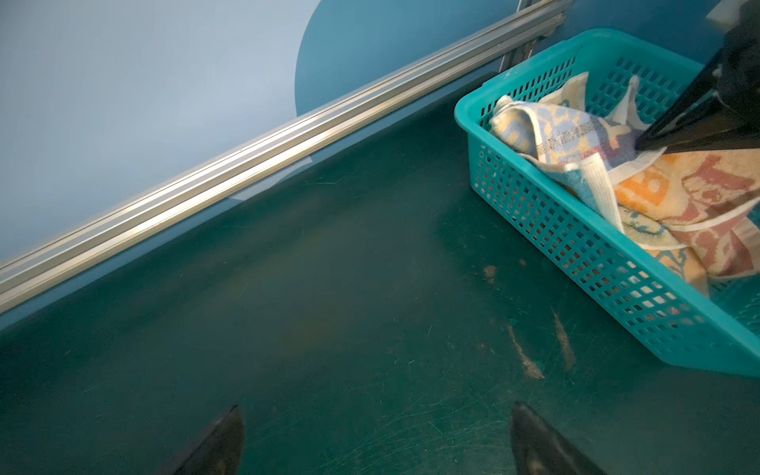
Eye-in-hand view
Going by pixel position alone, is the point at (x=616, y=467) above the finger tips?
no
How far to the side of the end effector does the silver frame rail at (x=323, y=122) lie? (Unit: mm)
66 mm left
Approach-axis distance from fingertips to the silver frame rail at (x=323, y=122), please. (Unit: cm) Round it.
32 cm
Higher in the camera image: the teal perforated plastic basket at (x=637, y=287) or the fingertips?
the teal perforated plastic basket at (x=637, y=287)
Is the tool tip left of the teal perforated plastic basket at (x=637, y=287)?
yes
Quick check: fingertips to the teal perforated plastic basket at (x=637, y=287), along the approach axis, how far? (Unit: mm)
121 mm
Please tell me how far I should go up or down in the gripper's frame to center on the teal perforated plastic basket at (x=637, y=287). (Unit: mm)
41 mm down
